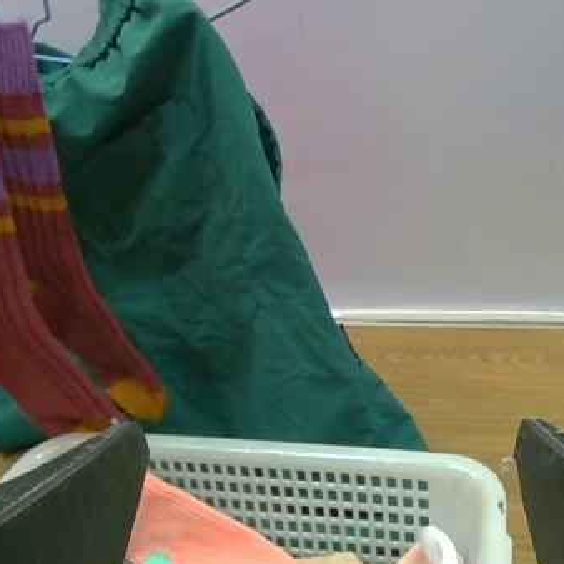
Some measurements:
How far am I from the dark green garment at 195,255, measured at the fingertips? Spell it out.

Thirty-four centimetres.

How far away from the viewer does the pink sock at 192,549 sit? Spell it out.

Forty-eight centimetres.

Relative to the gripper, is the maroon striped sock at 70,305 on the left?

Yep.

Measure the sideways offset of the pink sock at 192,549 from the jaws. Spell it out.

Eleven centimetres to the left.

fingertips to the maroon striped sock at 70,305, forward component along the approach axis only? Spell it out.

Twenty-four centimetres.

